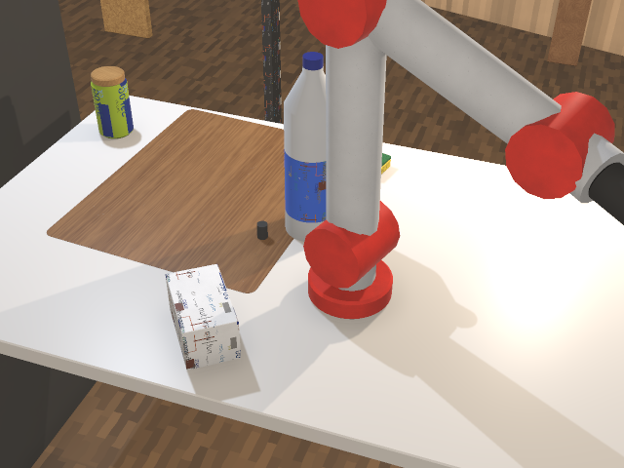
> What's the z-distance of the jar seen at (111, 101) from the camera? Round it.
1.5 meters
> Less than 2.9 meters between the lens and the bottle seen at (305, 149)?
Yes
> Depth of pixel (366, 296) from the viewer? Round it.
1.2 meters
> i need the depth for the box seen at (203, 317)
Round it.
1.1 meters
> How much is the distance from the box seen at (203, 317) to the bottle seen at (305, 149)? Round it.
0.3 meters
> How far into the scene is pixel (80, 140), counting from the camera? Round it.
1.6 meters
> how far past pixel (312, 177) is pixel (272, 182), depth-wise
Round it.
0.2 meters
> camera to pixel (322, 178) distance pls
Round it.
1.2 meters
